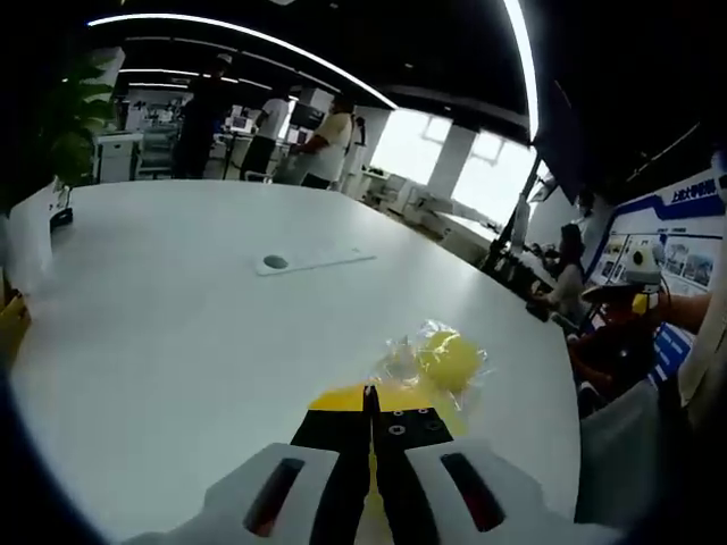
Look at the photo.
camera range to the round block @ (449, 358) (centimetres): 25.8
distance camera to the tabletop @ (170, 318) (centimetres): 19.2
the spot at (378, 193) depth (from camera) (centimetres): 478.1
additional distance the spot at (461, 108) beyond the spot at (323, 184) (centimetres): 172.2
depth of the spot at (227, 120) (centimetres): 236.7
